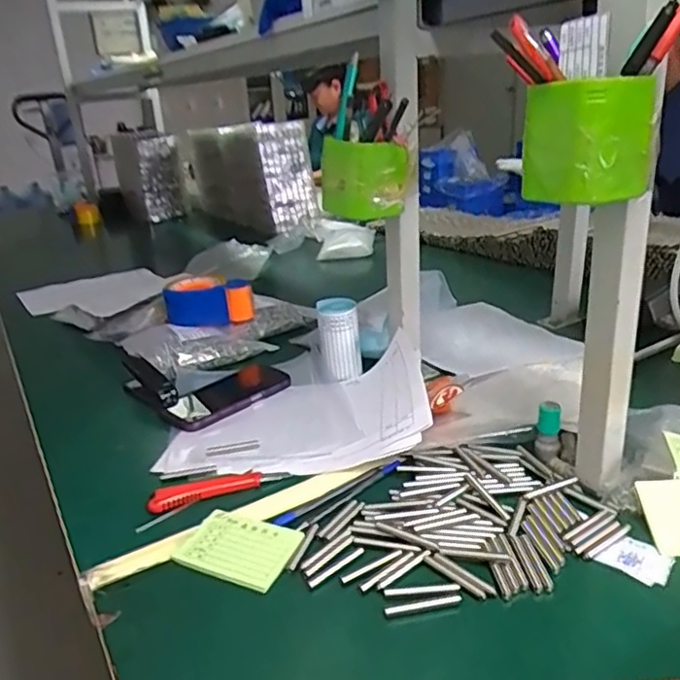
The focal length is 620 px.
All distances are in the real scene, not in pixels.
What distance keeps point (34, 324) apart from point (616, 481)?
1.144 m

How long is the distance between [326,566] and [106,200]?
7.046 feet

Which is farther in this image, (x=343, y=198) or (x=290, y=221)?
(x=290, y=221)

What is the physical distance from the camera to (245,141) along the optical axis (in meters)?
1.920

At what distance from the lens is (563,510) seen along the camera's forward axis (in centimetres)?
55.9

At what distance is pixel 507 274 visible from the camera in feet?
4.437

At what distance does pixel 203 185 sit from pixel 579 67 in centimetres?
196.3

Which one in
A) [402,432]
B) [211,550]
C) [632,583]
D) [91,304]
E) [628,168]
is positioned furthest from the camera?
[91,304]

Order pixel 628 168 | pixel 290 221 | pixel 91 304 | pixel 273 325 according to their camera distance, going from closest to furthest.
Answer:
1. pixel 628 168
2. pixel 273 325
3. pixel 91 304
4. pixel 290 221

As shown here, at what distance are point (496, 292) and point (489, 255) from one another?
9.9cm

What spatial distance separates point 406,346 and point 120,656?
0.475m

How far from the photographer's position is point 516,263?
1.326 m

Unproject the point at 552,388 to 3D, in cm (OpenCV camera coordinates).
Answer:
(25.4, 5.8, 74.3)

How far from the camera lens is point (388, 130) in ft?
2.128

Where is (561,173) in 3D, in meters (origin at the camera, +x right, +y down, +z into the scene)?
(0.157, -0.118, 0.437)

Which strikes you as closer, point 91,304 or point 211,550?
point 211,550

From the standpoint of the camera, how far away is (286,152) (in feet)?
6.058

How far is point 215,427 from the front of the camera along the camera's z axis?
765mm

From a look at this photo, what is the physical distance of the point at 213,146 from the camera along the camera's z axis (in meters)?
2.039

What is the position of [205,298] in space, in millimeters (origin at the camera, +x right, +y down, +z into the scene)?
(-214, -66, 987)

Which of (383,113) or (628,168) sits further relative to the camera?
(383,113)

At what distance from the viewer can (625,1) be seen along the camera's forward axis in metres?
0.439

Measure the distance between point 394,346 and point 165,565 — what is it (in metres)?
0.404
